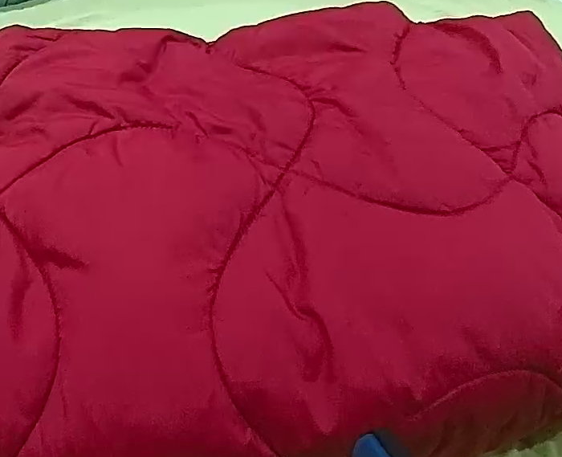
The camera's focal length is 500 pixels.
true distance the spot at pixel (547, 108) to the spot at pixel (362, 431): 0.244m
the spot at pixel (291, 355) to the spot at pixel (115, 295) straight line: 0.069m
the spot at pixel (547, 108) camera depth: 0.289m
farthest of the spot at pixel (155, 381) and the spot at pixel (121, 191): the spot at pixel (121, 191)
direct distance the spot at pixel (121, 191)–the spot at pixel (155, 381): 0.086m
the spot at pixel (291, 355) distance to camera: 0.172m
